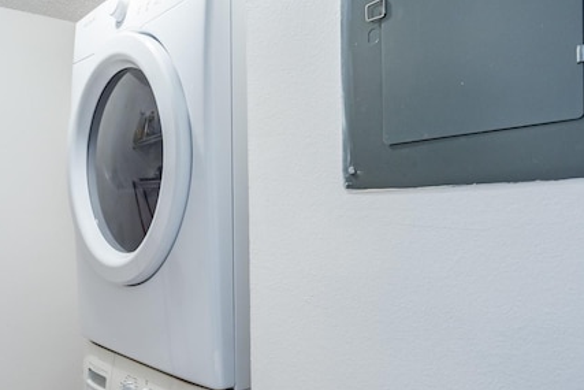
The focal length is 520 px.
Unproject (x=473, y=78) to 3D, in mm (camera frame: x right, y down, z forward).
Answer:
(197, -126, 593)

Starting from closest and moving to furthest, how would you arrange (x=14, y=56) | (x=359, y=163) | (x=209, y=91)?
(x=359, y=163), (x=209, y=91), (x=14, y=56)

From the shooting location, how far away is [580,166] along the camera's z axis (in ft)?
1.70

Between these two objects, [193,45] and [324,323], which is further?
[193,45]

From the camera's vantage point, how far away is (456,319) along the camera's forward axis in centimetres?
61

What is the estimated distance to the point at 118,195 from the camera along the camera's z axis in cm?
131

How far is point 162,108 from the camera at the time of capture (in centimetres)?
105

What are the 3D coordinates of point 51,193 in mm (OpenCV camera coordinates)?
(-1037, -6, 2142)

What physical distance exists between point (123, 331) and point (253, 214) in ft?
1.89

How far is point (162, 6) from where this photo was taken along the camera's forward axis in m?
1.13

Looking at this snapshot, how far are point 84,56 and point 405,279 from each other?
1.10m

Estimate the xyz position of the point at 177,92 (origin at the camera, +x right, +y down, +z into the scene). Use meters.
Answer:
(-0.24, -0.21, 1.05)

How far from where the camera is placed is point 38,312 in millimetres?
2089

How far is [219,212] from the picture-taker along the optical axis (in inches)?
39.9

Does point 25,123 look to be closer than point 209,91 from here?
No

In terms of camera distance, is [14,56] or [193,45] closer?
[193,45]

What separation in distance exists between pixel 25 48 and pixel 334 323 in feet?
6.47

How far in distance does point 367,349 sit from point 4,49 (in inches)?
79.8

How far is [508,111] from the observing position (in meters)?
0.56

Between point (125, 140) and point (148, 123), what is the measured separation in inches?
5.0

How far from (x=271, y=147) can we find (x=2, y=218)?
5.37 feet

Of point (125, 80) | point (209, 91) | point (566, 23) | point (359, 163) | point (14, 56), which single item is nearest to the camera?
point (566, 23)

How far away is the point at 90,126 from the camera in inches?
53.8
